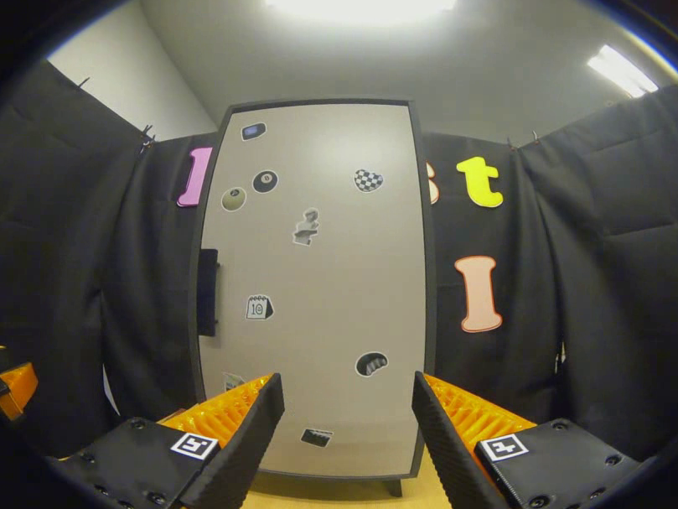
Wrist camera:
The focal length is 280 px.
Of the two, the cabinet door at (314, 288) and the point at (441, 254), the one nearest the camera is the cabinet door at (314, 288).
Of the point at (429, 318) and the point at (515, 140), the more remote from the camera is the point at (515, 140).
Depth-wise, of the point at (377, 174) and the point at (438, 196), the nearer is the point at (377, 174).
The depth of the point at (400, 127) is 42.0 centimetres.
